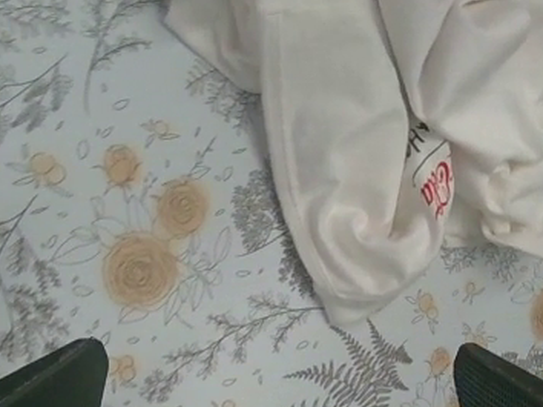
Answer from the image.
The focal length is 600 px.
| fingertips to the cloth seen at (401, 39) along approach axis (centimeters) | 23 |
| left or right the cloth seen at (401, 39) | right |
